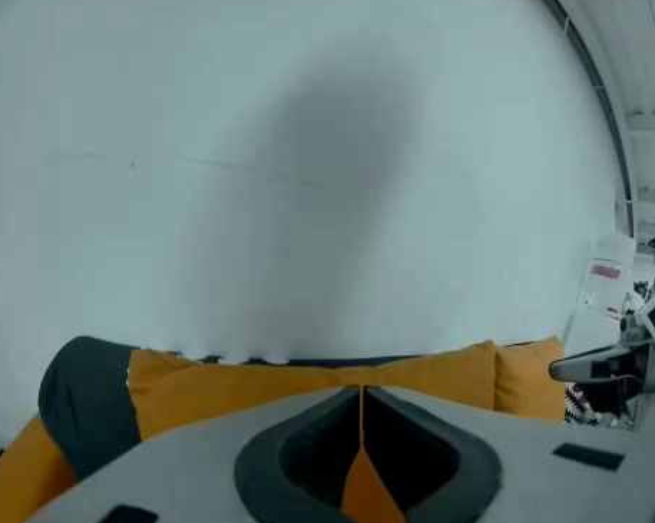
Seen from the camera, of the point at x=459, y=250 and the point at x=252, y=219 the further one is the point at x=459, y=250.
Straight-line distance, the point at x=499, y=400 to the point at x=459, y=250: 354 millimetres.
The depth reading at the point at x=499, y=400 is 314 millimetres.
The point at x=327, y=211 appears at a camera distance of 360 millimetres.
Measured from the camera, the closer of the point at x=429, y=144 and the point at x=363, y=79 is the point at x=363, y=79.
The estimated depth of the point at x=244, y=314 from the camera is 343 millimetres.
